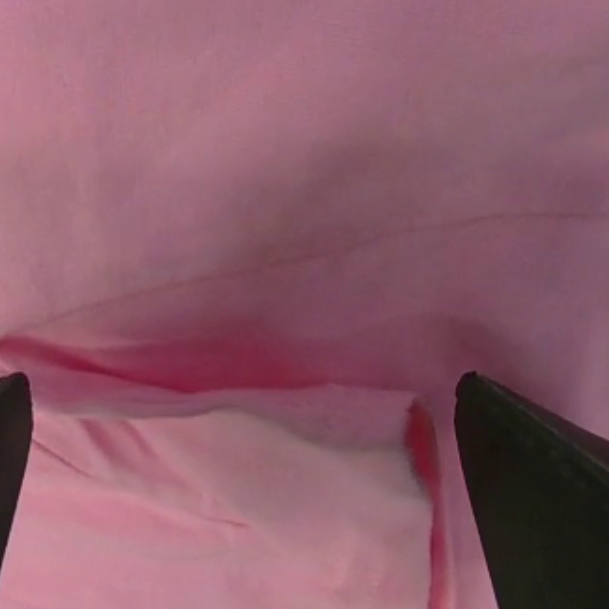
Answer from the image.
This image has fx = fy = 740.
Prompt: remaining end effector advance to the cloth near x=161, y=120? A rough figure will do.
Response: about 0.04 meters

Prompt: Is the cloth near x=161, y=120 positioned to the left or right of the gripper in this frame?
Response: left

